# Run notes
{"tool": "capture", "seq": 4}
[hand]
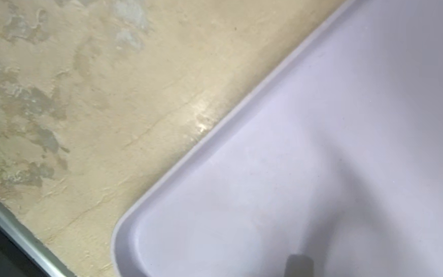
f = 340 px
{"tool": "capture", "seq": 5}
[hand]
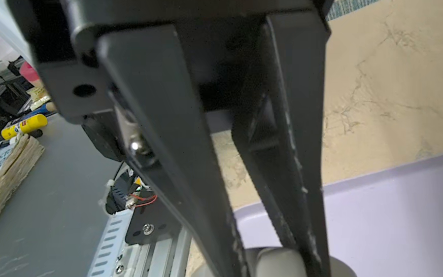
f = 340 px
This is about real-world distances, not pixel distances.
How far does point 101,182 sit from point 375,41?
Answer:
45.0 cm
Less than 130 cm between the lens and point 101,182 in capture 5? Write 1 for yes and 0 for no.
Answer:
1
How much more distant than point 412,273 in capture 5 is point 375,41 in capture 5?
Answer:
23.3 cm
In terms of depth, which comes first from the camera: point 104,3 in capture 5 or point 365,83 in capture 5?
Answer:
point 104,3 in capture 5
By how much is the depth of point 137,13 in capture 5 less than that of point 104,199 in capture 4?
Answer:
11.9 cm
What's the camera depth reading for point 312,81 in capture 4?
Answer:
16.0 cm
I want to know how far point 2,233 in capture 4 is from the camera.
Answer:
24.9 cm
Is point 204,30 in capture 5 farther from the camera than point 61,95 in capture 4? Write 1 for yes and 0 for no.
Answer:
0
